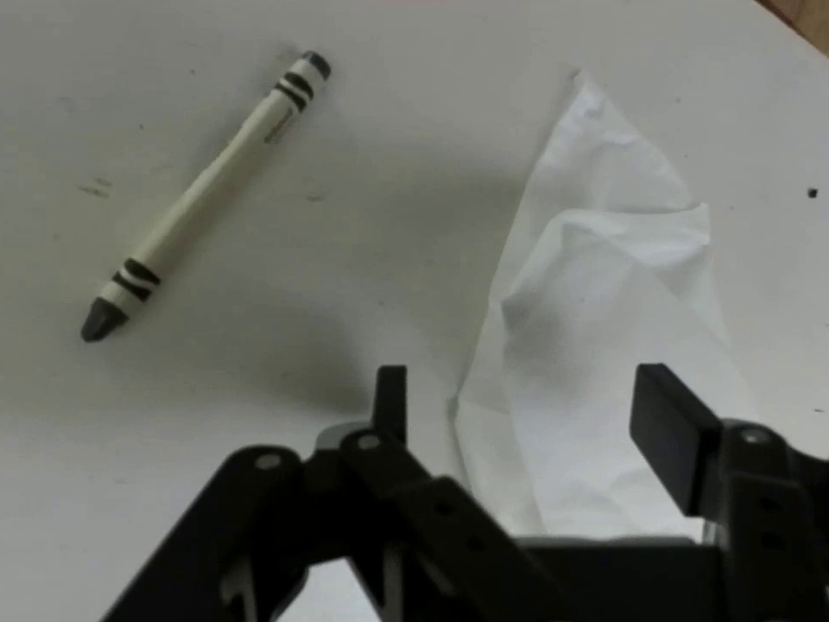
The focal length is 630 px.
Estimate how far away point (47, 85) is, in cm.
13.9
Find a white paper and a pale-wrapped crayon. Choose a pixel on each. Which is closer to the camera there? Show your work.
White paper: pixel (603, 337), depth ≈ 21.6 cm
Pale-wrapped crayon: pixel (204, 190), depth ≈ 15.3 cm
Compare the depths: 15.3 < 21.6
Answer: pale-wrapped crayon
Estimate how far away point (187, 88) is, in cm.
15.3
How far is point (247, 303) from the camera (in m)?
0.160
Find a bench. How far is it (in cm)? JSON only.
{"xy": [69, 476], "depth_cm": 14.3}
